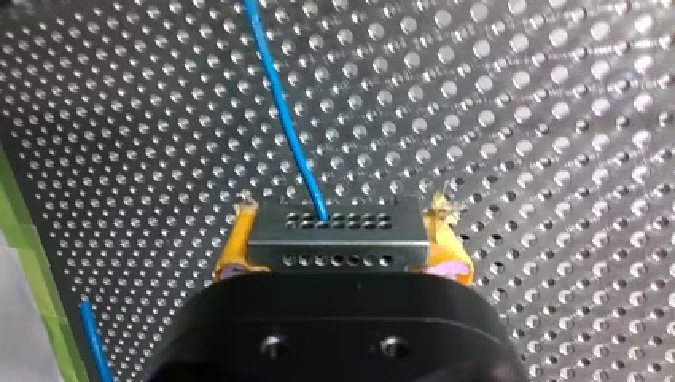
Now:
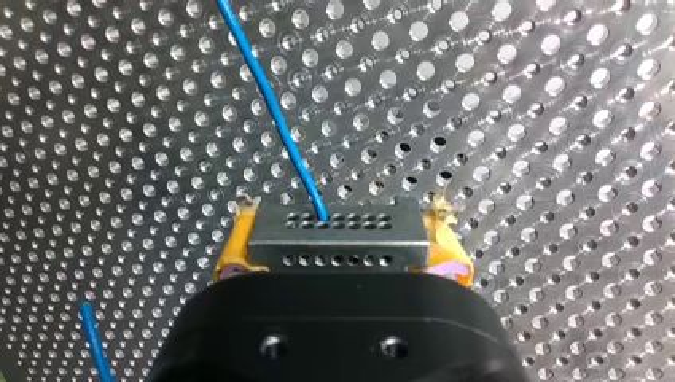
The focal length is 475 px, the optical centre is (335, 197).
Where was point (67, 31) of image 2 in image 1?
[223, 158]
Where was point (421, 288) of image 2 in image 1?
on the gripper
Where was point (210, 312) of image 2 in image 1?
on the gripper
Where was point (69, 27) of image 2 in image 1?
[225, 155]
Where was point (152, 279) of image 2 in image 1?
hidden
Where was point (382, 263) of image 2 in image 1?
moved
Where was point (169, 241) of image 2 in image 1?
hidden
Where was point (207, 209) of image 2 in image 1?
hidden
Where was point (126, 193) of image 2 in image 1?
hidden
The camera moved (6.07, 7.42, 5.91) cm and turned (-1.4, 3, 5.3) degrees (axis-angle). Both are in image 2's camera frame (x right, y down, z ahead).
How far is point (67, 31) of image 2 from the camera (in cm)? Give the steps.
In image 1: (223, 158)
Lens distortion: small
Corrected for the turn = (223, 158) rotated by (1.4, -3, -5.3) degrees = (192, 158)
Parallax in y = 158 - 31 = 127 px
Pixels from centre = 158 - 197 = -39 px
Depth = (focal length * move down - pixels from centre * move ahead) / parallax = (475 * 7.42 - (-39) * 5.91) / 127 = (3524.5 - (-230.49)) / 127 = 3754.99 / 127 = 29.6 cm
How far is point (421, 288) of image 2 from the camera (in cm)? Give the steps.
In image 1: it moves with the camera, so can't triangulate
Estimated depth: about 8.3 cm
